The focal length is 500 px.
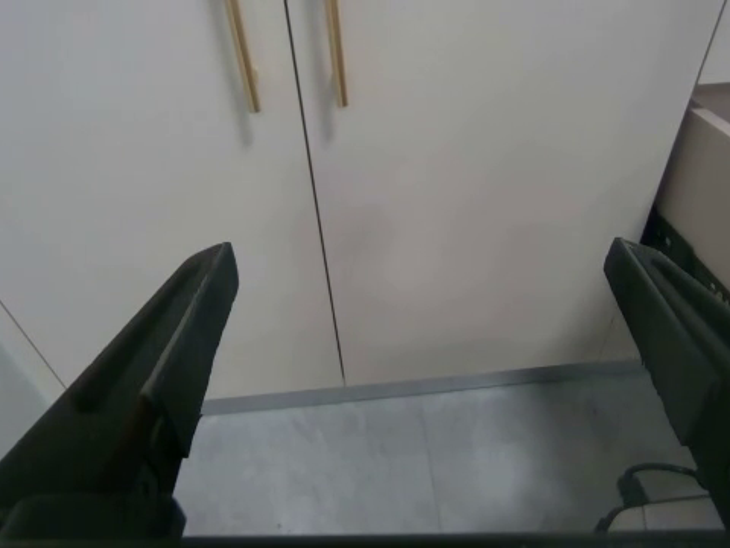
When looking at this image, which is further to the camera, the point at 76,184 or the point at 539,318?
the point at 539,318

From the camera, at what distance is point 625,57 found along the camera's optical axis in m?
0.485

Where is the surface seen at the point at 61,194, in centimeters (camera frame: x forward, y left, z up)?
(53.7, 32.3, 8.5)

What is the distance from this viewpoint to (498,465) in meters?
0.790

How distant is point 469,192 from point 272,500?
22.05 inches

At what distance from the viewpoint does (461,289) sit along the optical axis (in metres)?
0.678

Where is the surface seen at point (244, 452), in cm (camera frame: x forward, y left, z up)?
(83.6, 20.3, -30.4)

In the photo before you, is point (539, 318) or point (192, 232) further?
point (539, 318)

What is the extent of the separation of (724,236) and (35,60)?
0.707m

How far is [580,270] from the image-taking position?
66.6 centimetres

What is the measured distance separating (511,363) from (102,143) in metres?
0.641

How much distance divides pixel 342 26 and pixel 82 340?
0.528 metres

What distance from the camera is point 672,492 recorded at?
726 millimetres

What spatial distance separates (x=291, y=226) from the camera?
0.591 meters

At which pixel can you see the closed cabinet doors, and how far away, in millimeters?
(481,181), 567 millimeters

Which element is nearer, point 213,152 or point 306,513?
point 213,152

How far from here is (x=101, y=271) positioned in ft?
1.990

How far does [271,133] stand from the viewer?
51.4cm
